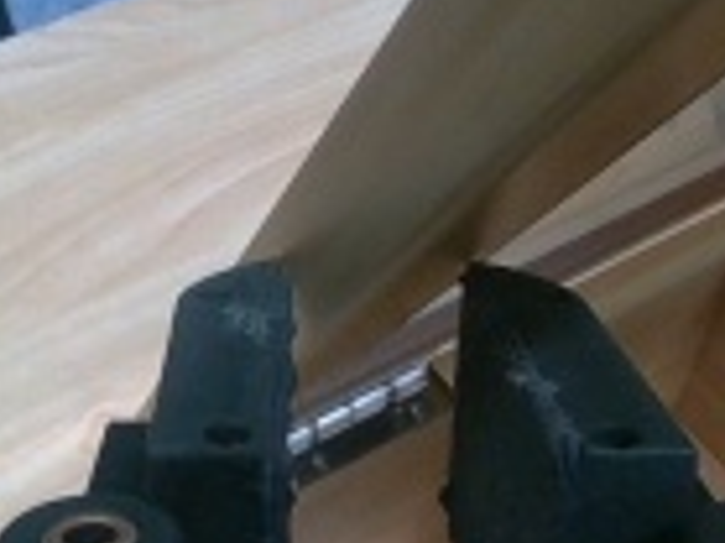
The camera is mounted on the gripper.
proximity winner the spot at column 357, row 201 vs the spot at column 258, row 540: The spot at column 258, row 540
the spot at column 383, row 441 distance to camera: 0.228 metres
estimated 3D distance, the spot at column 383, row 441 to the spot at column 357, row 201: 0.134 metres
camera depth of the spot at column 357, row 493: 0.234 metres
depth at the spot at column 545, row 258: 0.236 metres
distance camera to the spot at column 242, row 362: 0.090 metres
